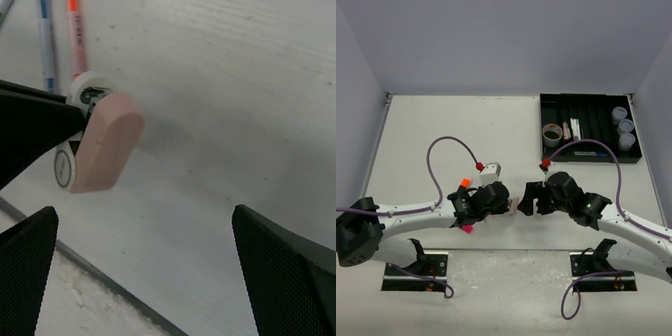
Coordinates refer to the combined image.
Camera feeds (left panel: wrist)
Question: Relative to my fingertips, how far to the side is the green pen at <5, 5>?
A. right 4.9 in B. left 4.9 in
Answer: B

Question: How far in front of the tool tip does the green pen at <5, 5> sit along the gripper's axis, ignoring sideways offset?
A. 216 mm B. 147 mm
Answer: A

